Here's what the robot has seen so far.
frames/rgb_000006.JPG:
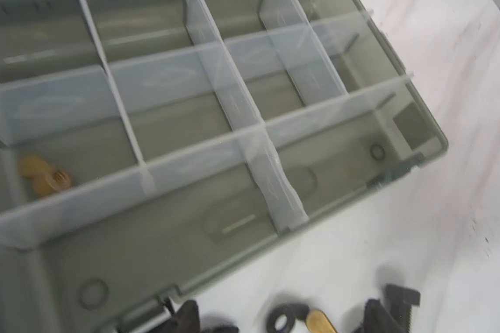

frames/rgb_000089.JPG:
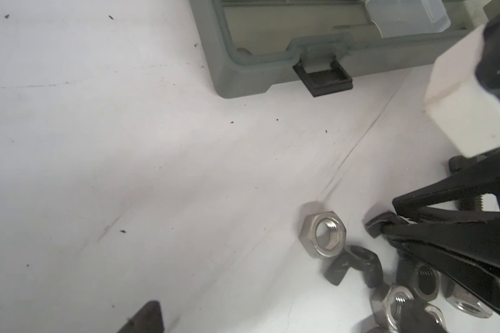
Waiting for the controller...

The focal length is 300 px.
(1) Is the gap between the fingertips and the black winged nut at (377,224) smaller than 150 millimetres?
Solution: Yes.
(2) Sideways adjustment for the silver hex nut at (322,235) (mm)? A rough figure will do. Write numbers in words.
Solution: Right: twenty-five millimetres.
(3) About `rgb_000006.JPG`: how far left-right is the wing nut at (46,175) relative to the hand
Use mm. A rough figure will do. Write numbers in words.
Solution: Left: one hundred forty millimetres.
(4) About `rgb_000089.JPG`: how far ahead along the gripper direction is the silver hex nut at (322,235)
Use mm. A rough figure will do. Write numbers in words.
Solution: Seventy-one millimetres.
